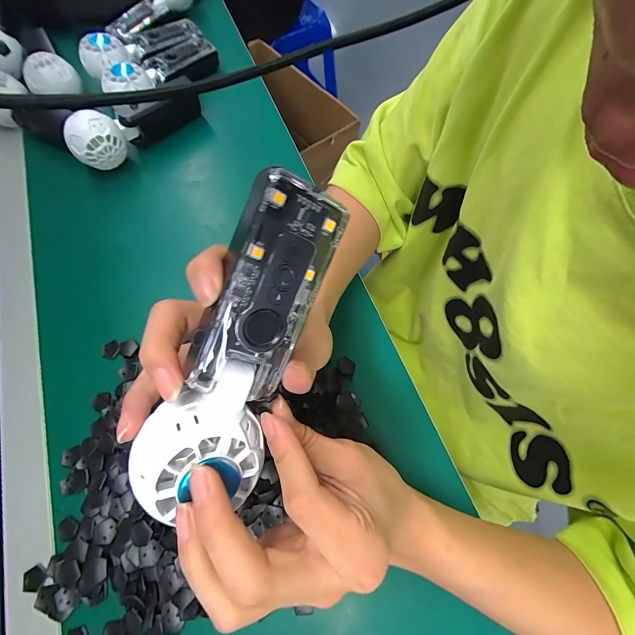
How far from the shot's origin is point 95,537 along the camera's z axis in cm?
28.0

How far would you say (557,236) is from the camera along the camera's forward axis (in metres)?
0.208

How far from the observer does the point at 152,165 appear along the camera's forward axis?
0.447 metres

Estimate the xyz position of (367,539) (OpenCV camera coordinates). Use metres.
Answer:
(0.022, 0.098, 0.147)

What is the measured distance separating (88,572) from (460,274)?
0.415m

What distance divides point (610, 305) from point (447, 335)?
19.6 cm

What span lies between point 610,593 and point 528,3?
1.265 ft

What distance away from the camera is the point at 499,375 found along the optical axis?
0.284 m

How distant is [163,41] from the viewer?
494mm

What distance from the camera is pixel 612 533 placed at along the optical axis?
0.250 meters

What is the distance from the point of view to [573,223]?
7.85 inches

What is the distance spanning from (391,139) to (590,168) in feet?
0.605

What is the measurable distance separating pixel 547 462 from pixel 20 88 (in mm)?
758

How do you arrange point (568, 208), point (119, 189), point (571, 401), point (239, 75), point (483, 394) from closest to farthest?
point (239, 75)
point (568, 208)
point (571, 401)
point (483, 394)
point (119, 189)

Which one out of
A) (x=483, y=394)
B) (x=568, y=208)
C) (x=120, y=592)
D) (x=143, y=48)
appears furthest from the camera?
(x=143, y=48)

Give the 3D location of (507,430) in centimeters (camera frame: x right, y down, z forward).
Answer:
(19.2, 11.5, 33.7)

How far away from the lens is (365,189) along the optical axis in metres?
0.349

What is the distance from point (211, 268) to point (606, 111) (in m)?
0.138

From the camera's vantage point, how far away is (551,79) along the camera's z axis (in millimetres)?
201

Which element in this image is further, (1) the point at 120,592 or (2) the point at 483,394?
(2) the point at 483,394

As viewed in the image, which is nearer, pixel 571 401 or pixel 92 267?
pixel 571 401

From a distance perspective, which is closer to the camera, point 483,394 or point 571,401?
point 571,401

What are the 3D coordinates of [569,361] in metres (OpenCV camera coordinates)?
(0.164, 0.029, 0.217)
